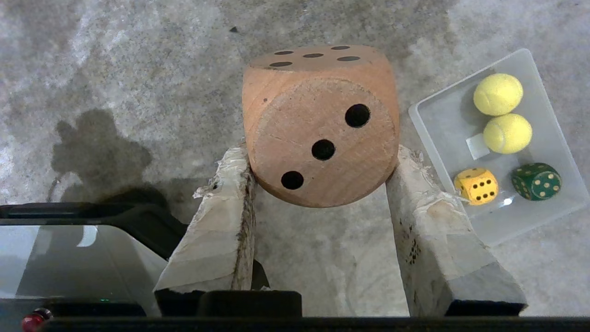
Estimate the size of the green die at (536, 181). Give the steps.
Physical span ≈ 6.4 cm
Edge pixels: (534, 162), (538, 200)
Apparent span = √((538 - 534)² + (200 - 162)²) = 38 px
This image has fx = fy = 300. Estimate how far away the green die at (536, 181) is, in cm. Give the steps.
Depth = focal length · physical span / apparent span = 300 · 6.4 / 38 = 50.5 cm
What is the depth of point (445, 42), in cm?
49.6
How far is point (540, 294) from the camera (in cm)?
56.7
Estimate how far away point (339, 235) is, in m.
0.571
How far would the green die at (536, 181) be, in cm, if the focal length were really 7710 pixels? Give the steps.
Depth = focal length · physical span / apparent span = 7710 · 6.4 / 38 = 1298.5 cm
